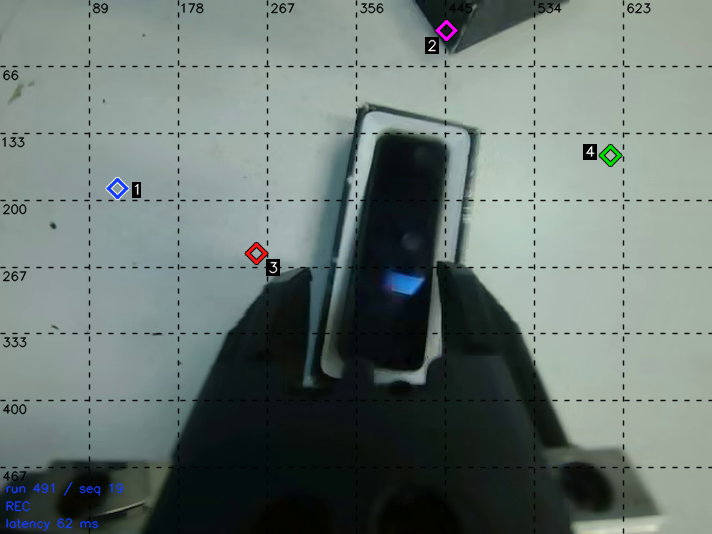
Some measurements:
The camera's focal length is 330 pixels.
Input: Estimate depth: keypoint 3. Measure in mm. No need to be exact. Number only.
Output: 134
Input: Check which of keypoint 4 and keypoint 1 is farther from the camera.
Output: keypoint 4
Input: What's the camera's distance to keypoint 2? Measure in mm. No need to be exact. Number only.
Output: 149
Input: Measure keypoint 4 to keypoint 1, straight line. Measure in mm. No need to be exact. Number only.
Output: 225
